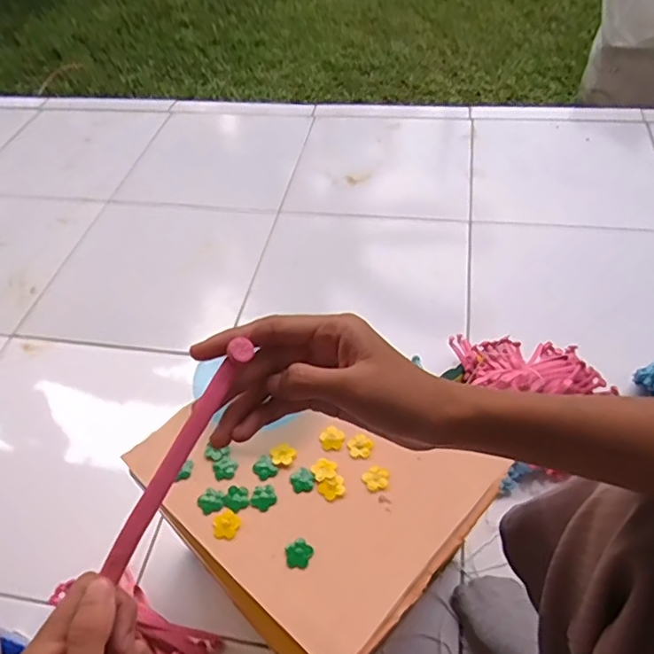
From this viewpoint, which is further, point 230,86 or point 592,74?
point 230,86

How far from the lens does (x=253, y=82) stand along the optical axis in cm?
195.7

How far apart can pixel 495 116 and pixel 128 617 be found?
4.202 ft

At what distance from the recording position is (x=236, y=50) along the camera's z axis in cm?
210.0

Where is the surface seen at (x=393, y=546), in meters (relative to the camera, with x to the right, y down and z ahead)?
(0.055, 0.184, 0.460)

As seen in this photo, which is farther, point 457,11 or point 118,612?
point 457,11

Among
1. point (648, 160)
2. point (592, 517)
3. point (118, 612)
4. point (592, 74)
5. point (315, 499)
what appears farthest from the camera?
point (592, 74)

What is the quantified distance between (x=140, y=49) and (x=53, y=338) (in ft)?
5.26

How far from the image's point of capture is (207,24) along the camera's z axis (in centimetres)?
225.3

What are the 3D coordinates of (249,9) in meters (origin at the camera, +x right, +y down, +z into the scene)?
(-0.329, -1.348, 2.331)

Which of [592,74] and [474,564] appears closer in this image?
[474,564]

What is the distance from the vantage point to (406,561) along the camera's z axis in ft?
1.48

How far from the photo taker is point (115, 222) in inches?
46.91

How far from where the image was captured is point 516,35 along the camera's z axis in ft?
6.77

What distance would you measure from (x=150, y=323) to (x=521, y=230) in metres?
0.70

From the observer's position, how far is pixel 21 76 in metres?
2.00

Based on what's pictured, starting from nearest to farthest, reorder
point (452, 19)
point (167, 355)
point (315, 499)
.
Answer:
point (315, 499) → point (167, 355) → point (452, 19)

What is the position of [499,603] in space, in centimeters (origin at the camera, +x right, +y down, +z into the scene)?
(19.3, 31.0, 61.5)

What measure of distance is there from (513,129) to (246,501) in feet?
3.55

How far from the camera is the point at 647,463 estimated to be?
0.921 feet

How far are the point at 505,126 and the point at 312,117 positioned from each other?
1.522 ft

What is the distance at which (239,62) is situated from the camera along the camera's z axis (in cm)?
204.4

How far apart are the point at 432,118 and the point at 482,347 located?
75.1 centimetres
